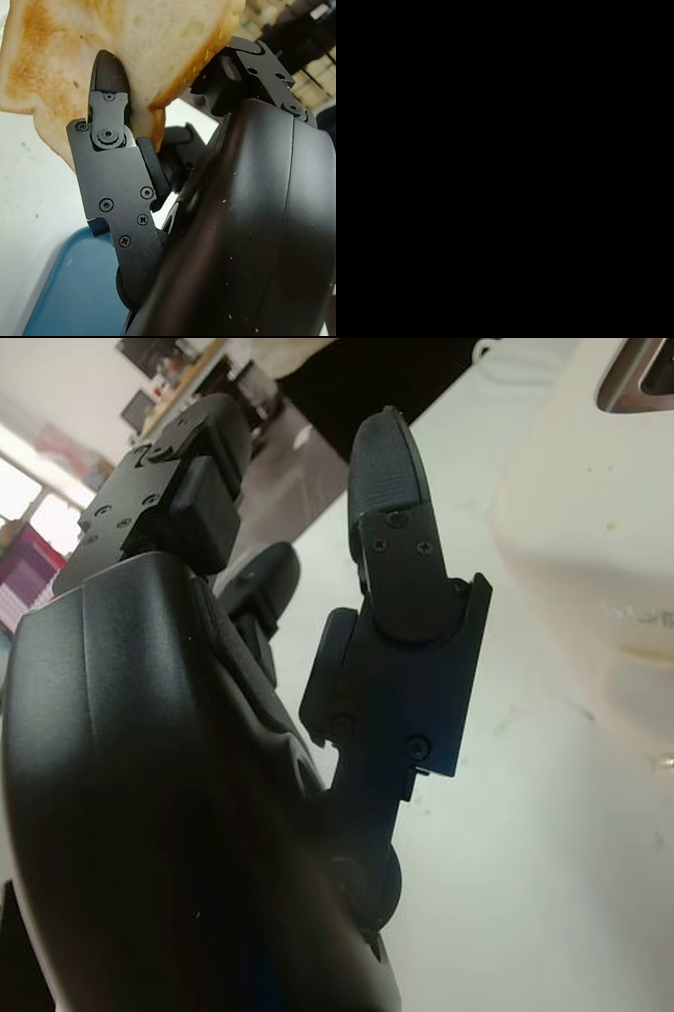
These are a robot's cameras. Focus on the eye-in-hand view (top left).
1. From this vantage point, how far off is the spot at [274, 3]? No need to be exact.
2.32m
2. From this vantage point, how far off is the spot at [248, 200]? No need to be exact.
0.06m
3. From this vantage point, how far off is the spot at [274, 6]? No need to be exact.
2.34m
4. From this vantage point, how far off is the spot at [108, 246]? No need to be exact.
0.25m
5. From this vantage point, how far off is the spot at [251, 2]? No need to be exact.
2.32m
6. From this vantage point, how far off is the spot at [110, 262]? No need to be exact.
0.25m
